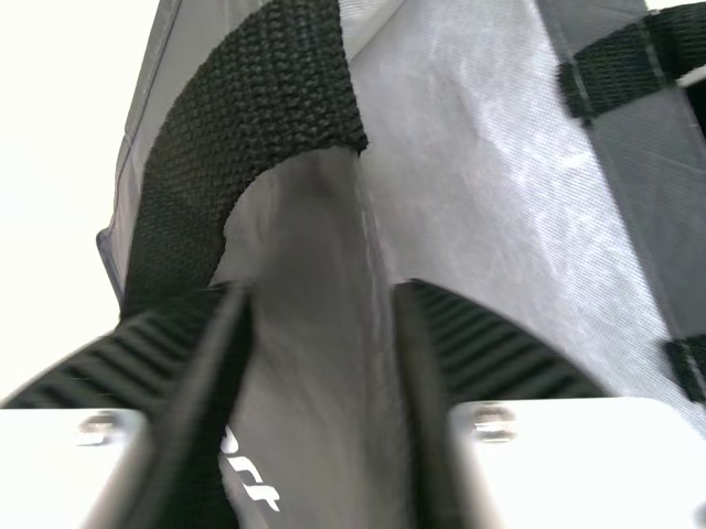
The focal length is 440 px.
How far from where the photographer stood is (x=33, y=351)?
354mm

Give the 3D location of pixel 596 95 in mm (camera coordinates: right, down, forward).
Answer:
(96, -67, 171)

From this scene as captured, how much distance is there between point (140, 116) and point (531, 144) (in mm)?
183

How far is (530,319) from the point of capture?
0.231 meters

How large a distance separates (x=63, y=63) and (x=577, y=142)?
1.525 feet

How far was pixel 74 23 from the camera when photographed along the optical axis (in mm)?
428

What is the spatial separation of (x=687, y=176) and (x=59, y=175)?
1.509 ft

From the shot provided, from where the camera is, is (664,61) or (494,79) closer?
(664,61)

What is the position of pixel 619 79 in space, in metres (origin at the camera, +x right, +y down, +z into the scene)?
(0.101, -0.070, 0.164)

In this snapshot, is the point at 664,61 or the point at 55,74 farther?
the point at 55,74

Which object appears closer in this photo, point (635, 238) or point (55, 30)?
point (635, 238)

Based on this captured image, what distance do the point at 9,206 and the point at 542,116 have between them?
1.368 ft

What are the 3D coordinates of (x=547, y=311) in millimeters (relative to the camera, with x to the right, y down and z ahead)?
(99, 24, 221)

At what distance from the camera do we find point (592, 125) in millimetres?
176

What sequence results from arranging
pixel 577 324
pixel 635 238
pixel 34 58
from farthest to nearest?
pixel 34 58 > pixel 577 324 > pixel 635 238

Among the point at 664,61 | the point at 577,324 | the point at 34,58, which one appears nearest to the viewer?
the point at 664,61

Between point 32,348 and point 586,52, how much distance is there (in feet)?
1.412

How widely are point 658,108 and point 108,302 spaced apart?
1.381ft

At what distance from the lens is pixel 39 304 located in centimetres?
36.3

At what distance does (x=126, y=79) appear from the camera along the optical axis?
44.8 centimetres

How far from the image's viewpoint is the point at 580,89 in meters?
0.174

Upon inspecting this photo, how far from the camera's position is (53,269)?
0.375 metres

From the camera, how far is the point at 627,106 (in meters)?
0.164
